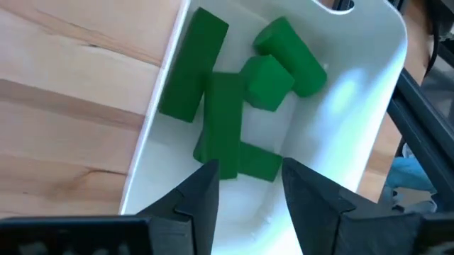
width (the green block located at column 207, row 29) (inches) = 1.0
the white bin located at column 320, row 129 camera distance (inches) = 7.4
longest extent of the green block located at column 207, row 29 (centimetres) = 7.4
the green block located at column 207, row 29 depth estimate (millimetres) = 155
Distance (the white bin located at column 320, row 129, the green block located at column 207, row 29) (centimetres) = 11.8
